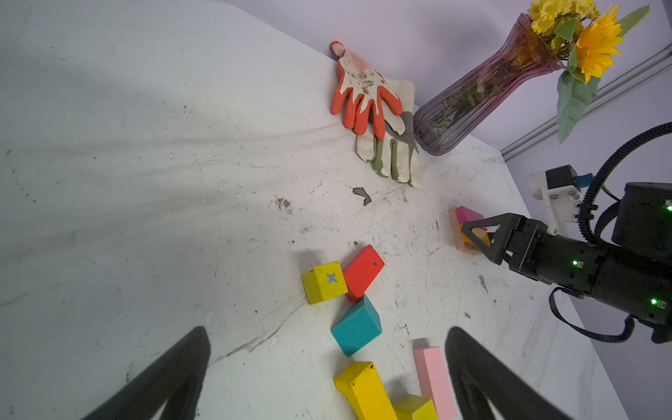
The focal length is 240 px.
If the camera image is displayed rotated a half-turn, which side, right or left, would the yellow cube at x=325, y=285 be on relative to the pink block at x=432, y=373?
Right.
If the pink block at x=432, y=373 were pushed sideways until it fit snugly against the yellow cube at x=325, y=285, which way would it travel in the photo, right or left?
Left.
